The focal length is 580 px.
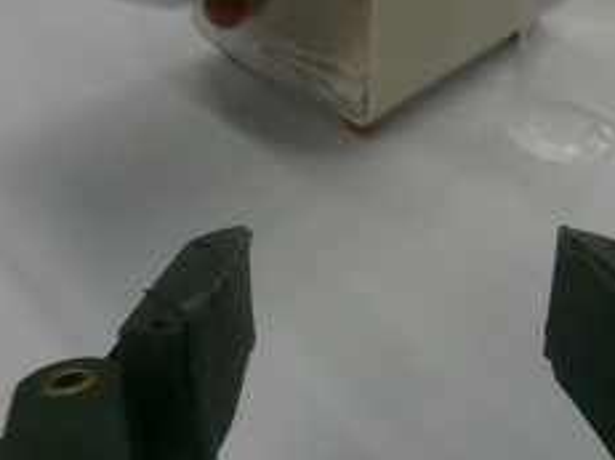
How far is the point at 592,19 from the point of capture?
0.19 meters

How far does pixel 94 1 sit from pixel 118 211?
0.627ft

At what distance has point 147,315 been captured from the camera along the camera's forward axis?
0.07m

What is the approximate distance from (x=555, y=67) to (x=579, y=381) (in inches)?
6.42

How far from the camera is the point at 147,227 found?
225 mm

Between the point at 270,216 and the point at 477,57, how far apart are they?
151 mm

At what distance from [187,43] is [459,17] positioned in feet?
0.49

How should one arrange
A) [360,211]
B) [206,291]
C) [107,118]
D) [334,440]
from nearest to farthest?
[206,291] < [334,440] < [360,211] < [107,118]

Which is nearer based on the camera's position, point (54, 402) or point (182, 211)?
point (54, 402)

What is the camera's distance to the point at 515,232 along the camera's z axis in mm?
213

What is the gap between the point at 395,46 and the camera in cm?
21.8

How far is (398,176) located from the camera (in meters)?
0.24

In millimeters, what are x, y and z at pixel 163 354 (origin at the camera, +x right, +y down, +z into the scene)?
(-17, 15, 70)

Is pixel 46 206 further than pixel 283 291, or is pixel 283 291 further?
pixel 46 206

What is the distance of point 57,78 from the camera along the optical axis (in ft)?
0.99

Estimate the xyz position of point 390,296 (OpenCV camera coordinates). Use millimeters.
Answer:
(28, 23, 197)

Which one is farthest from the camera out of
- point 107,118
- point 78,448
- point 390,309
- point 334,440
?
point 107,118

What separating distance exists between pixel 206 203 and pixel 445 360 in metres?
0.11

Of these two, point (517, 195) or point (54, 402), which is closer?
point (54, 402)

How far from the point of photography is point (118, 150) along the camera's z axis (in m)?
0.26

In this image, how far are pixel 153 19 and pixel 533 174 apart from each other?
0.23 m

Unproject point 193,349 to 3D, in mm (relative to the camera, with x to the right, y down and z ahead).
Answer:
(-14, 14, 71)

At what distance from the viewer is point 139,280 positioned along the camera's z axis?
0.21m
